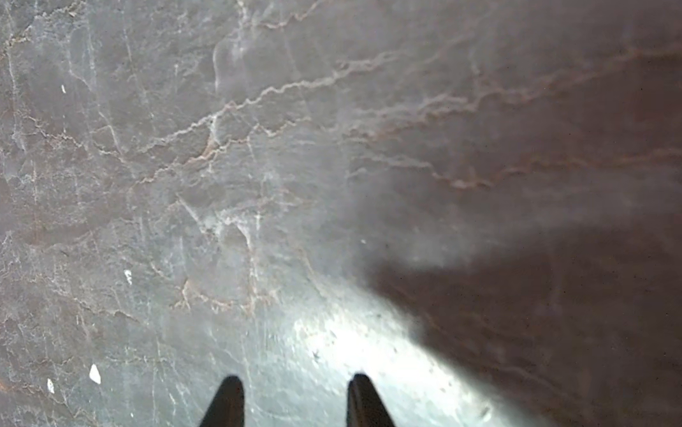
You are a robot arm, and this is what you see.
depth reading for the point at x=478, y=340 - 107 mm
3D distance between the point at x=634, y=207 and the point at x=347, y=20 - 70 mm
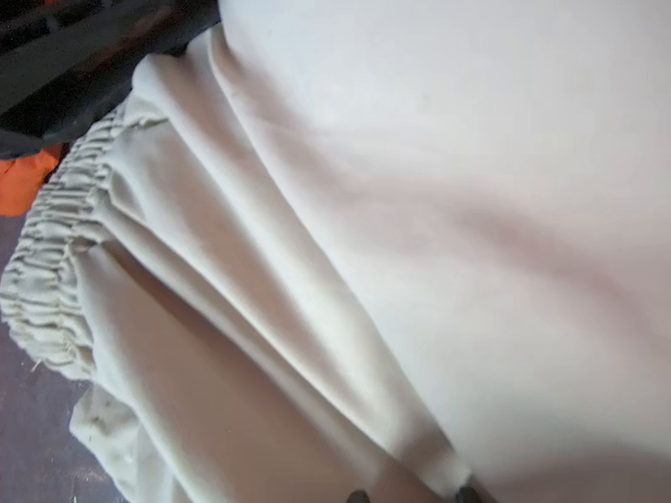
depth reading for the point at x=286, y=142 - 115 mm
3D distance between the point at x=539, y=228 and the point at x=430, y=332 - 29 mm
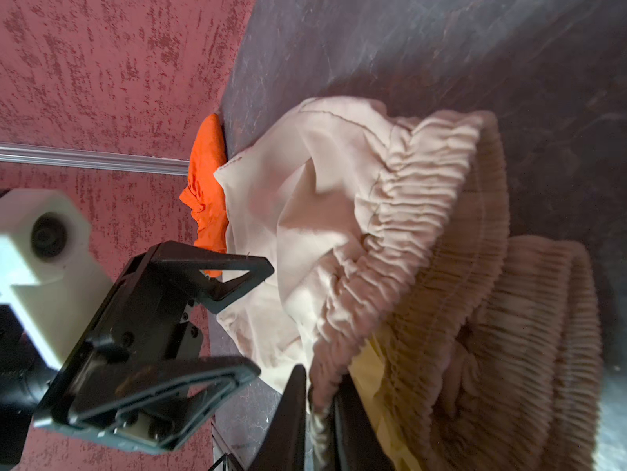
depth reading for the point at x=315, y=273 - 125 mm
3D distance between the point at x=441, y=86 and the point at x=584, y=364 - 147 mm
